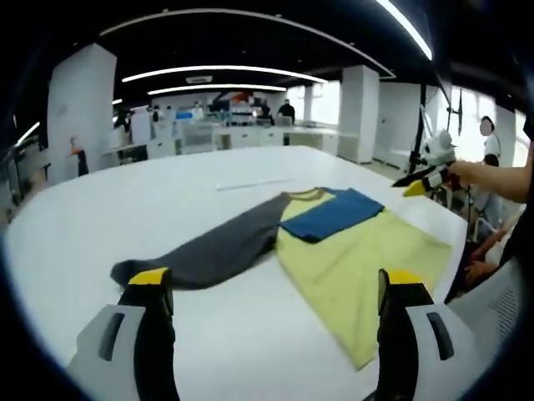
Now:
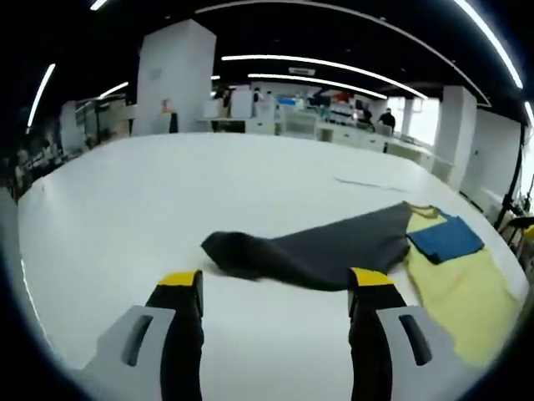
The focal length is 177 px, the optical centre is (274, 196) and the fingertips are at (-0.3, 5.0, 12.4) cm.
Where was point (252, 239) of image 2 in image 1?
[139, 263]
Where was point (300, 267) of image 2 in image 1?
[179, 279]
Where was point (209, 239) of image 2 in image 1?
[113, 270]
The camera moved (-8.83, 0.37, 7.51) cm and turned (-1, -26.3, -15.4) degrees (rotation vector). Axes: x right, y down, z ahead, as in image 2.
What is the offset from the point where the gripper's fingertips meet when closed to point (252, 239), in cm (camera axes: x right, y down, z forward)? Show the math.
Match in image 1: (139, 263)
Lens distortion: too large to triangulate
Depth: about 19.2 cm
Right of the camera: about -2.5 cm
Down from the camera: about 4.8 cm
Offset = (right, down, depth) - fingertips = (-2.5, 4.8, 19.2) - (-0.3, 5.0, 12.4) = (-2.2, -0.2, 6.8) cm
Between the fingers? no
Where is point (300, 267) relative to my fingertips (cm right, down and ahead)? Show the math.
Match in image 1: (179, 279)
Lens distortion: too large to triangulate
Depth: about 19.4 cm
Right of the camera: about 3.1 cm
Down from the camera: about 8.3 cm
Offset = (right, down, depth) - fingertips = (3.1, 8.3, 19.4) - (-0.3, 5.0, 12.4) = (3.4, 3.3, 7.0) cm
Between the fingers? no
